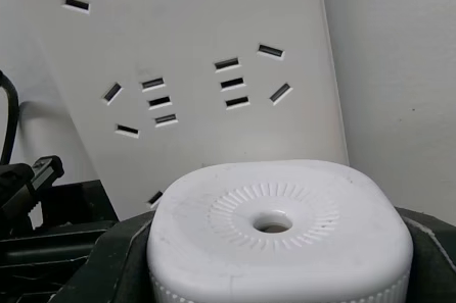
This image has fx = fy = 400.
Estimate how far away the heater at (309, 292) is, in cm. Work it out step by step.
Real span ~ 4.7 cm
Endpoints: (154, 292), (406, 292)
Span in pixels = 406 - 154 = 252 px
Depth = focal length * real span / span in pixels = 400 * 4.7 / 252 = 7.5 cm
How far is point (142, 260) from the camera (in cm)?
8.0
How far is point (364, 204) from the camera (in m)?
0.089
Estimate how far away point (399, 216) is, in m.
0.086
